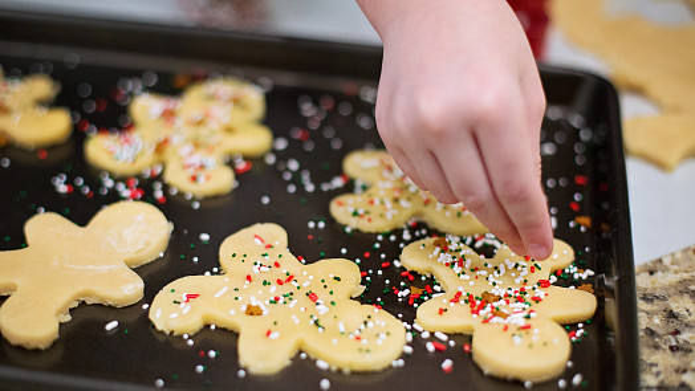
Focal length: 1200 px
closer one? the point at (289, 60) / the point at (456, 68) the point at (456, 68)
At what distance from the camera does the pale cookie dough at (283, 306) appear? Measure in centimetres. approximately 44.0 cm
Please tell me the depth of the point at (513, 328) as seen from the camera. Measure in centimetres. approximately 42.7 cm
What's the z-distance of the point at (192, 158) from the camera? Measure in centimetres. approximately 51.8 cm
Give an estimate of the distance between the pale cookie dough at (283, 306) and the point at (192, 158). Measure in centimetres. approximately 10.6 cm
